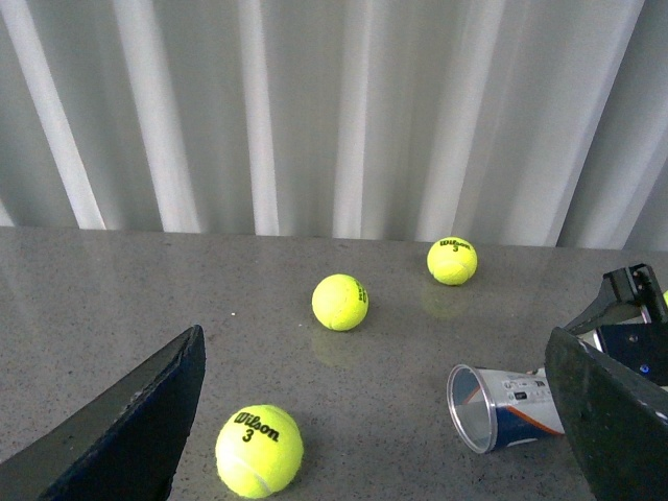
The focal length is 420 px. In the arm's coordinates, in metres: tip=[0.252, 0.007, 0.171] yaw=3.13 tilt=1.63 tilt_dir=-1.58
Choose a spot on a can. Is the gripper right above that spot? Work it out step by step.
Can: pixel (501, 408)
Spot straight below the gripper: below the picture
Gap right in the picture ≈ 0.127 m
Gap up in the picture ≈ 0.157 m
Picture right, in the arm's axes = (cos(yaw), sin(yaw)) = (cos(3.13), sin(3.13)) = (-1.000, 0.012)
Picture up, in the arm's axes = (-sin(yaw), cos(yaw)) = (-0.012, -1.000)
Move = gap right × picture right + gap up × picture up = 0.127 × (-1.000, 0.012) + 0.157 × (-0.012, -1.000) = (-0.129, -0.155) m
Goal = tip + move = (0.252, 0.007) + (-0.129, -0.155) = (0.123, -0.148) m
Length of the move = √((-0.129)² + (-0.155)²) = 0.202 m
Lined up (within 0.02 m)? 0.202 ≥ 0.02, so no
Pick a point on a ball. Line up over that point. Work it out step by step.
Ball: pixel (259, 450)
Spot straight below the gripper: below the picture
Gap right in the picture ≈ -0.059 m
Gap up in the picture ≈ 0.129 m
Picture right, in the arm's axes = (cos(yaw), sin(yaw)) = (cos(3.13), sin(3.13)) = (-1.000, 0.012)
Picture up, in the arm's axes = (-sin(yaw), cos(yaw)) = (-0.012, -1.000)
Move = gap right × picture right + gap up × picture up = -0.059 × (-1.000, 0.012) + 0.129 × (-0.012, -1.000) = (0.057, -0.130) m
Goal = tip + move = (0.252, 0.007) + (0.057, -0.130) = (0.309, -0.123) m
Length of the move = √(0.057² + (-0.130)²) = 0.142 m
Lined up before moving (within 0.02 m)? 0.142 ≥ 0.02, so no
